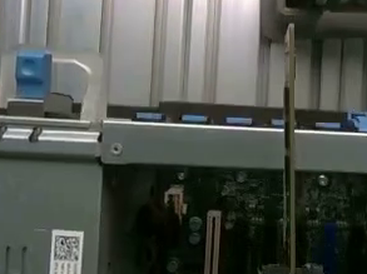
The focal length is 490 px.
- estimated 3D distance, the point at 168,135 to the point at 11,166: 66 millimetres
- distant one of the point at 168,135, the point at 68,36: the point at 68,36
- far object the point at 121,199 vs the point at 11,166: the point at 121,199
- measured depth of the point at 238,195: 353 millimetres
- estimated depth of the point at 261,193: 352 millimetres
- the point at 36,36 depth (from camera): 381 millimetres
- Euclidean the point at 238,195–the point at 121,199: 123 millimetres
